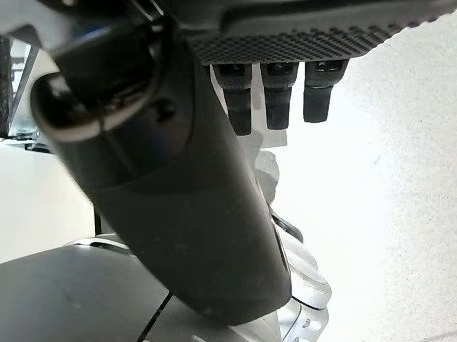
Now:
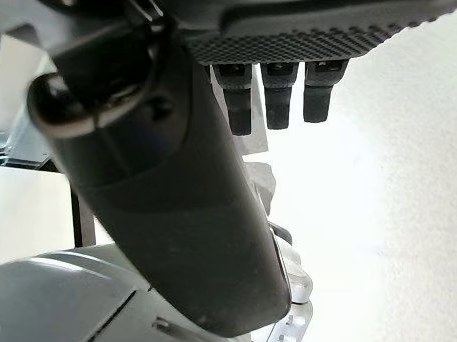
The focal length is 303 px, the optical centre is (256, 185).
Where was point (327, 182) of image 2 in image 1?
[345, 179]
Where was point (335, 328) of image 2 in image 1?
[344, 323]
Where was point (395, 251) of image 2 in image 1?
[410, 252]
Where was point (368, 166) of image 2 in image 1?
[388, 166]
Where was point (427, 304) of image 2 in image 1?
[438, 306]
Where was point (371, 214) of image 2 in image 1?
[388, 214]
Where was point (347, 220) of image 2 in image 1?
[363, 219]
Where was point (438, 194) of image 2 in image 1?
out of view
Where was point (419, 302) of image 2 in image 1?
[430, 304]
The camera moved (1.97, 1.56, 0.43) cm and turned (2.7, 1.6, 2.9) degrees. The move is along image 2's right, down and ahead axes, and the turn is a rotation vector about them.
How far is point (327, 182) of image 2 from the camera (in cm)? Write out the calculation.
Match in image 1: (345, 179)
Lens distortion: small
With the camera's turn undone = (345, 179) rotated by (-2.7, -1.6, -2.9) degrees = (336, 189)
Shift in x = 336 - 327 = 9 px, too small to triangulate
Estimated depth ≈ 63.9 cm
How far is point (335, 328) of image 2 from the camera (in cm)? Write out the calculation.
Match in image 1: (344, 323)
Lens distortion: small
With the camera's turn undone = (344, 323) rotated by (-2.7, -1.6, -2.9) degrees = (344, 335)
Shift in x = 344 - 335 = 9 px, too small to triangulate
Estimated depth ≈ 60.4 cm
